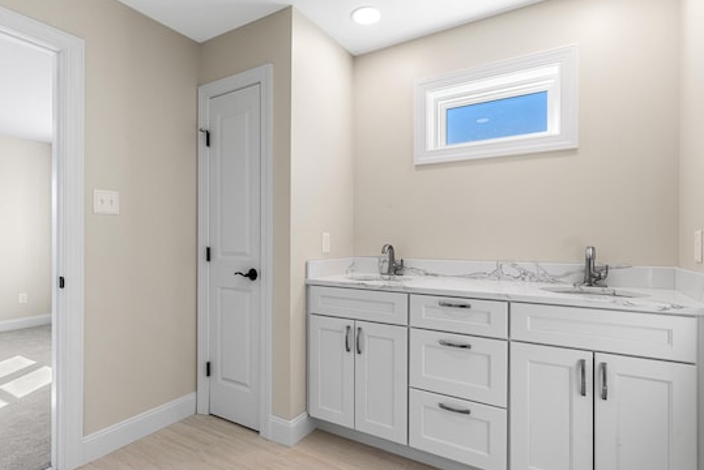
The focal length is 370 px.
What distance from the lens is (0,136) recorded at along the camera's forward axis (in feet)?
15.1

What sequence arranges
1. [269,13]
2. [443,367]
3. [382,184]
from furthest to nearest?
[382,184]
[269,13]
[443,367]

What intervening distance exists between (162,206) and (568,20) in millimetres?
2561

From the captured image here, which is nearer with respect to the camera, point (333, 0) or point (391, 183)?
point (333, 0)

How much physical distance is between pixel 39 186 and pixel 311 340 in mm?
4984

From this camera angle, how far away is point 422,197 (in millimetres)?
2440

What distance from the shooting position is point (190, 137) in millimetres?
2435

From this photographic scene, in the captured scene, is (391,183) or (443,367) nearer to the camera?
(443,367)

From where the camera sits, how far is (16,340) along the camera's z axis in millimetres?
4131

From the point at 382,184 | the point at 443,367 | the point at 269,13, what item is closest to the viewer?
the point at 443,367

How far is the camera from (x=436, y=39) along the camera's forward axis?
241 centimetres

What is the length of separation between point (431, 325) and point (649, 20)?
1.86 metres

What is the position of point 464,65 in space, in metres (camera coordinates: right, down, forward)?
(0.70, -1.05, 2.31)

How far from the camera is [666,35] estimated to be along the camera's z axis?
183cm

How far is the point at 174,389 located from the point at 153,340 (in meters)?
0.37

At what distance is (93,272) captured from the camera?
1916 millimetres

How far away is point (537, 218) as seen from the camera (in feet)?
6.88

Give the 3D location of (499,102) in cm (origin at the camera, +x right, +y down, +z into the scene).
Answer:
(92, -83, 233)

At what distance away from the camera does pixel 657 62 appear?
6.06ft

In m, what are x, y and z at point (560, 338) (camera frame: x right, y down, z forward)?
(0.86, 0.43, 1.52)

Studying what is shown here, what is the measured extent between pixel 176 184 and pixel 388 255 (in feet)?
4.70

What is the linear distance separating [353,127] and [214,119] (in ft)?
3.10
